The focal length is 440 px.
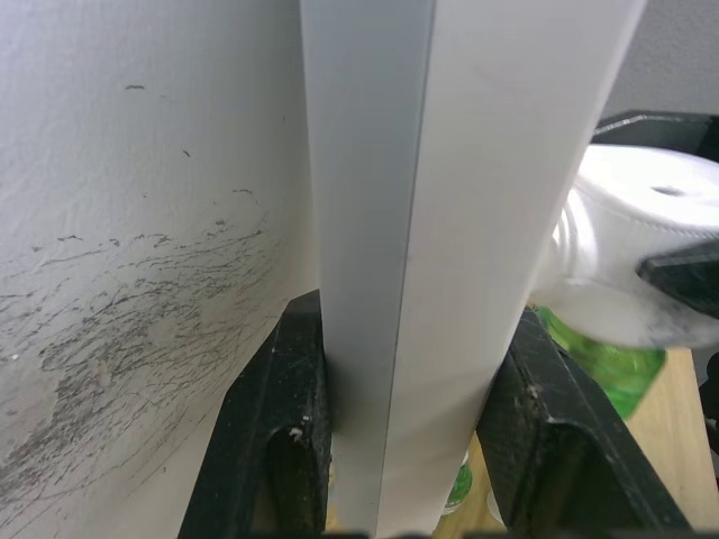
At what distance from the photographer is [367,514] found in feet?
0.314

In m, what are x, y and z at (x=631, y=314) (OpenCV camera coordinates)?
(0.065, 0.011, 0.106)

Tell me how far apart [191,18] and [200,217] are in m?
0.050

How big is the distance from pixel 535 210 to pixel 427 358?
0.081 ft

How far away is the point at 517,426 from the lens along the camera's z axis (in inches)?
2.53

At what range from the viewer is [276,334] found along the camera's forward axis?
0.245ft

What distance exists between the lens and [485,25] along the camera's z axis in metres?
0.043

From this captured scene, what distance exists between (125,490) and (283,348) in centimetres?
12.6

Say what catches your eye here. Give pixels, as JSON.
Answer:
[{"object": "green bottle", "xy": [607, 370]}]

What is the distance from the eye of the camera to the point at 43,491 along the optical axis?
117 millimetres

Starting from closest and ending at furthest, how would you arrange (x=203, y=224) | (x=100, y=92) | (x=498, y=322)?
1. (x=498, y=322)
2. (x=100, y=92)
3. (x=203, y=224)

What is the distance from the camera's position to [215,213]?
0.429 feet

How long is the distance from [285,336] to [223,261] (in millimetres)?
80

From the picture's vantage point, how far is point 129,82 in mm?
90

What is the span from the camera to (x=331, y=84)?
1.95 inches

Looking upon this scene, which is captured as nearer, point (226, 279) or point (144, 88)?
point (144, 88)

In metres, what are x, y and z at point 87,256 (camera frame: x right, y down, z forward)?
(-0.059, -0.002, 0.097)
